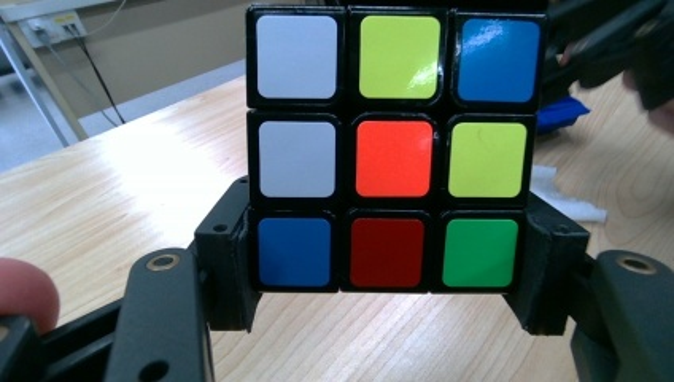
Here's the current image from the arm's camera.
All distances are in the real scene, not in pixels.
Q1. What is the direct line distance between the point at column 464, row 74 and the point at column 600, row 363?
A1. Best guess: 60 mm.

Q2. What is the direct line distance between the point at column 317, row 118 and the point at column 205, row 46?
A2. Best guess: 1680 mm.

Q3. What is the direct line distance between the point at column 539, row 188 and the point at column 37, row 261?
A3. Best guess: 362 mm.

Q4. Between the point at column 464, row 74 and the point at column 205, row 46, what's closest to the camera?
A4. The point at column 464, row 74, I think.

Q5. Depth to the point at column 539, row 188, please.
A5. I'd estimate 242 mm.

